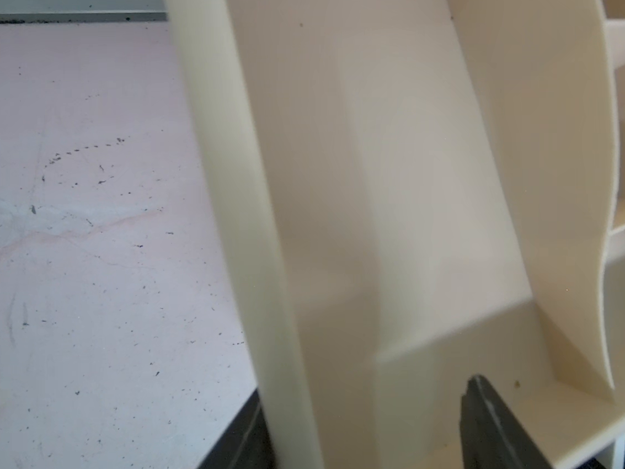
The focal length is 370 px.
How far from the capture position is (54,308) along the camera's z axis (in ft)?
1.029

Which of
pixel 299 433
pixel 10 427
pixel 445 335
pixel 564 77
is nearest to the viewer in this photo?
pixel 299 433

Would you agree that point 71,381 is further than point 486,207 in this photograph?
Yes

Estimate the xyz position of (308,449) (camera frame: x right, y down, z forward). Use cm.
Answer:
(0.0, 3.3, 6.8)

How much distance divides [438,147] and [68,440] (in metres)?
0.326

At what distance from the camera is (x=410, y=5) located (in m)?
0.119

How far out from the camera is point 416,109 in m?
0.119

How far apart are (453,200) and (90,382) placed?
0.995ft

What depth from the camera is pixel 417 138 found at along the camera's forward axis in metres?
0.119

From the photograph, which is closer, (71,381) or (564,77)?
(564,77)

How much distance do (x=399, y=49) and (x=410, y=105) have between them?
0.060ft

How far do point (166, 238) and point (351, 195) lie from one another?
24.9cm

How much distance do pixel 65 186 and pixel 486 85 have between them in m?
0.317

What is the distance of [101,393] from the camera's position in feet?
1.034

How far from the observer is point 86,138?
1.056ft

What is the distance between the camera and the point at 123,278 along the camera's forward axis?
321 millimetres

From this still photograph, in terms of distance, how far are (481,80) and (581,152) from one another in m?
0.044

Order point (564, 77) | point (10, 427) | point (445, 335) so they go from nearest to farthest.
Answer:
point (564, 77)
point (445, 335)
point (10, 427)

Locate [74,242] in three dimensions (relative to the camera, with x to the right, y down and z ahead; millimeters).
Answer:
(-175, 3, 318)

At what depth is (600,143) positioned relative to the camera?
84mm

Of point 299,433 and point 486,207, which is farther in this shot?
point 486,207

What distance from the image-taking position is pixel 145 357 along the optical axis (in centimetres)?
32.1

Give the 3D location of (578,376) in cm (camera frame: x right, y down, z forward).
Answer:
(8.5, 4.3, 11.2)
